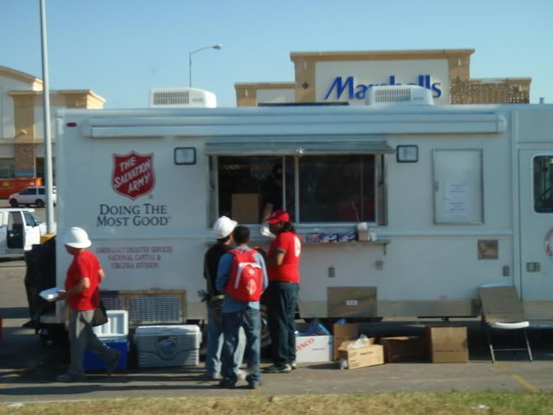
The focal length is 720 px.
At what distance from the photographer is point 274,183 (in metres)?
8.88

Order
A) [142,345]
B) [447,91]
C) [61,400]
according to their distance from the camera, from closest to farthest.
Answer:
[61,400] < [142,345] < [447,91]

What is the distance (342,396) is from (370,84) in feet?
54.1

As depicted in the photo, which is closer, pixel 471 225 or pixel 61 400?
pixel 61 400

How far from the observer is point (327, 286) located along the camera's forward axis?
28.7 feet

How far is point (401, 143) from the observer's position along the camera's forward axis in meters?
8.83

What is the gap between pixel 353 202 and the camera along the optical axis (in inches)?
350

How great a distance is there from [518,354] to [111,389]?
4.97 metres

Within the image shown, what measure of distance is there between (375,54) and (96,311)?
1612 centimetres

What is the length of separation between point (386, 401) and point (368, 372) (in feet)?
5.46

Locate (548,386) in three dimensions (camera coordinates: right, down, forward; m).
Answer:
(2.76, 1.81, 7.35)

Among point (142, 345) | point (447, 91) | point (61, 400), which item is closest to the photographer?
point (61, 400)

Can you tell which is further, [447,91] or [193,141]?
[447,91]

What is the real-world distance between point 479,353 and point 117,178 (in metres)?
5.02

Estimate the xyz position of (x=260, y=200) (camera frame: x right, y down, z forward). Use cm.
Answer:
(-20, -9, 885)

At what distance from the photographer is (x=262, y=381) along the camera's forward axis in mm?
7711

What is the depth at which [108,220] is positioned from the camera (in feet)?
28.6

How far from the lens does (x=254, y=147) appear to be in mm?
8578

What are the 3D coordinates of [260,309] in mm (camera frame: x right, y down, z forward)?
(-194, 1230, 8766)

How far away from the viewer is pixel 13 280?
58.0 ft

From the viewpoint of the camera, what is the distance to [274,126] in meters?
8.81

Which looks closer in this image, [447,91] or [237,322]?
[237,322]

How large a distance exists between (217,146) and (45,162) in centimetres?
888
